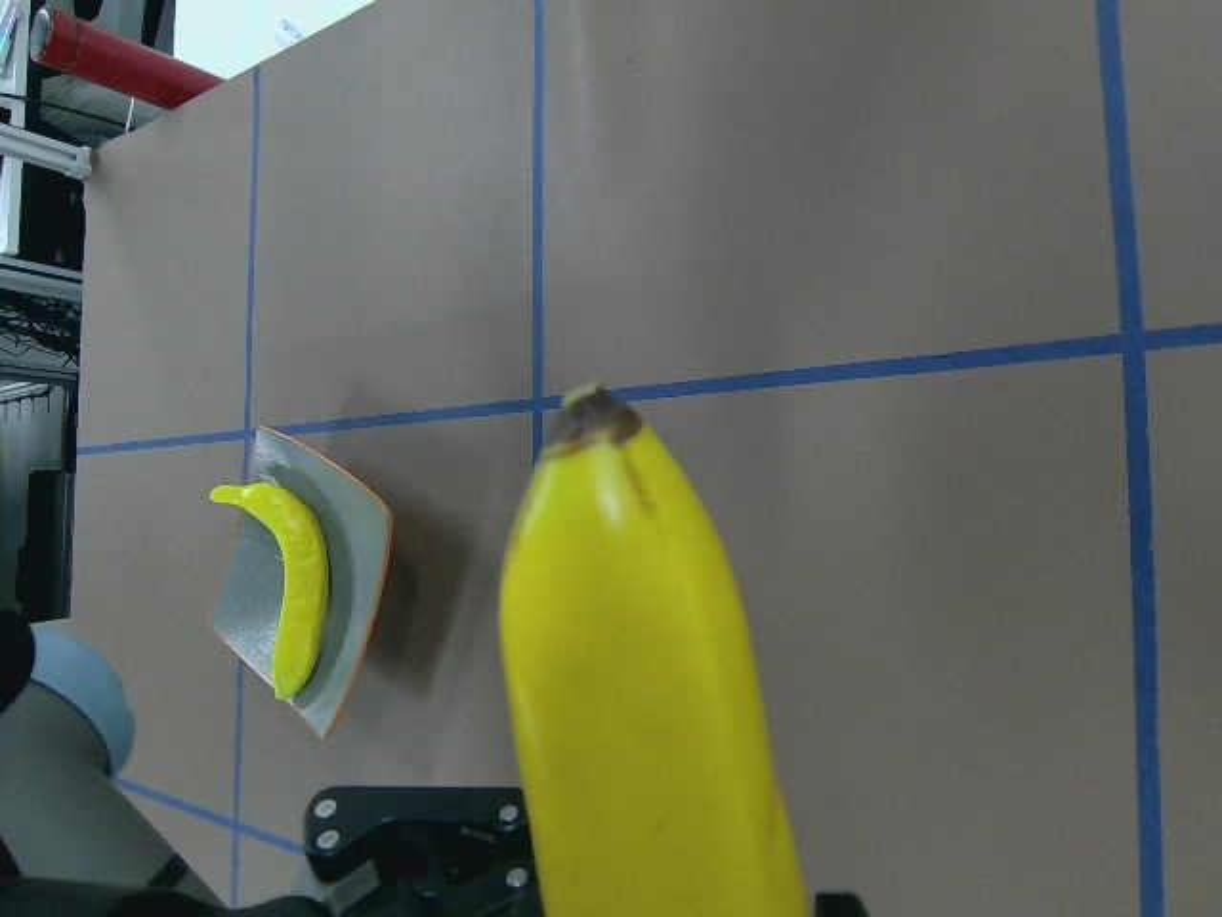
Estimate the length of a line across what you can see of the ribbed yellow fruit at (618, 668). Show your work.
Real size: about 3.6 cm
Endpoints: (509, 693), (750, 640)
Apparent size = sqrt((750 - 509)^2 + (693 - 640)^2) = 247 px
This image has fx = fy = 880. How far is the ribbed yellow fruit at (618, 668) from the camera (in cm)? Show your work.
Depth = focal length * real size / apparent size = 880 * 3.6 / 247 = 12.8 cm
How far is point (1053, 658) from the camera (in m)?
0.463
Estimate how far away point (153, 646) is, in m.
1.018
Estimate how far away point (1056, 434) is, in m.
0.467
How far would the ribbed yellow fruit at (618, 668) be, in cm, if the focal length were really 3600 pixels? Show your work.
Depth = focal length * real size / apparent size = 3600 * 3.6 / 247 = 52.5 cm
